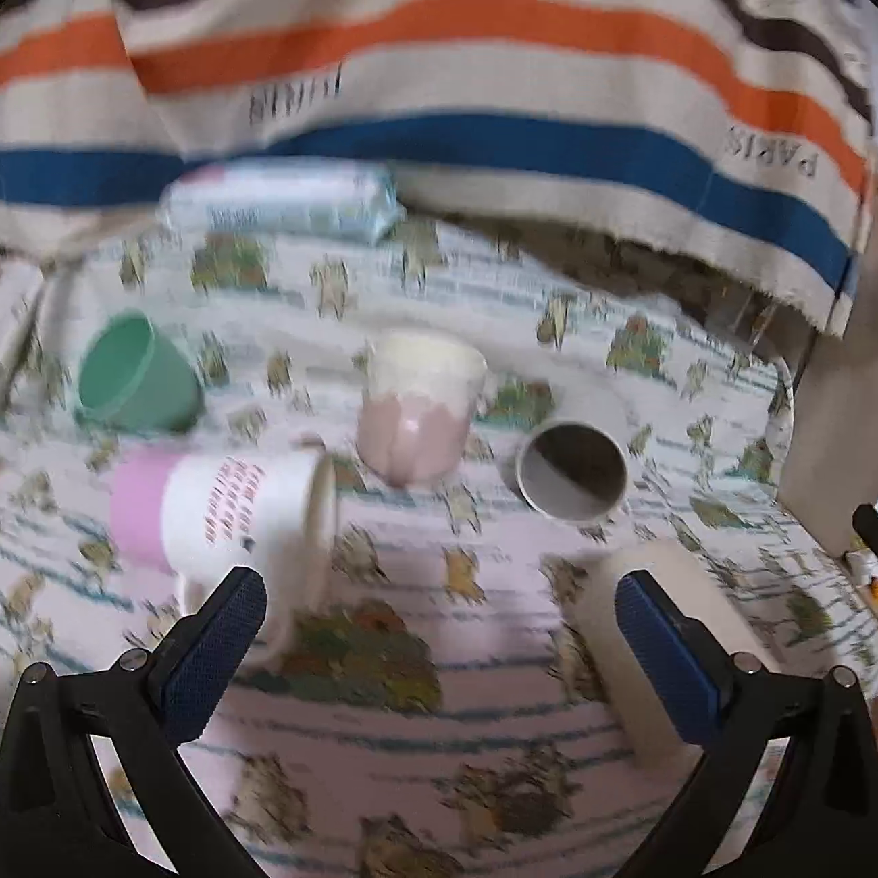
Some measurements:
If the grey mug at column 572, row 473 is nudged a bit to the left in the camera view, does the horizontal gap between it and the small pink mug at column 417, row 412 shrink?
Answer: yes
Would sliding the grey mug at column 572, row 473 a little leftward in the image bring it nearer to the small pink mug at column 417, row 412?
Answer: yes
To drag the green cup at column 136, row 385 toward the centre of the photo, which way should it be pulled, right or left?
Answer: right
